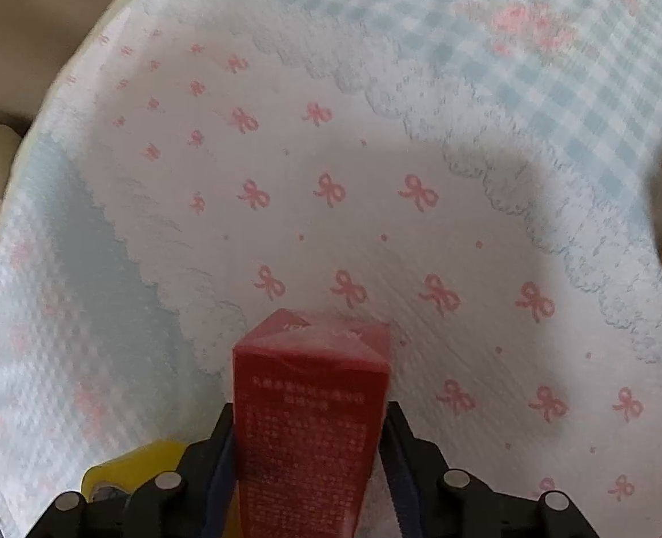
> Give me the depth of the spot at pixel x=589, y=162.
0.112 m.
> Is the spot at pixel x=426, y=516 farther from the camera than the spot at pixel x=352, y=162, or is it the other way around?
The spot at pixel x=352, y=162.
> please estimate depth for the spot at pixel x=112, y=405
0.188 m.
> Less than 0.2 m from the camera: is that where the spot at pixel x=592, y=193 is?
Yes.
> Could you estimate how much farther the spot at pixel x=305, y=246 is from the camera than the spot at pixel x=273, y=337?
0.051 m.
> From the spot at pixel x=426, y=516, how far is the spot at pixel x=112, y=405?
0.214 m.
